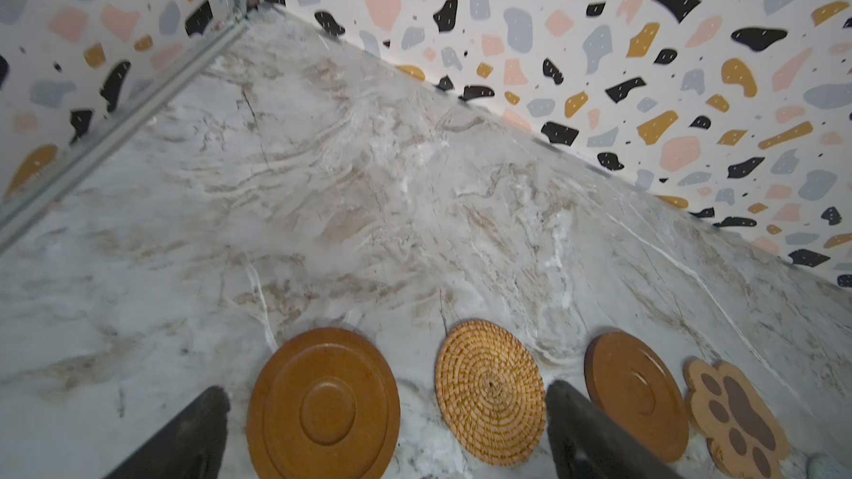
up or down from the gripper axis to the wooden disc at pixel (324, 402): Down
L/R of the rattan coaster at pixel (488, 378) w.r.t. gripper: Right
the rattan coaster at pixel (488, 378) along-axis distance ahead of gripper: 13.1 cm
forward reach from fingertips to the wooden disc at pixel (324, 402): 9.5 cm
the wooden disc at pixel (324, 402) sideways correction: Left by 4.5 cm
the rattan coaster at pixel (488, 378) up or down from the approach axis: Down
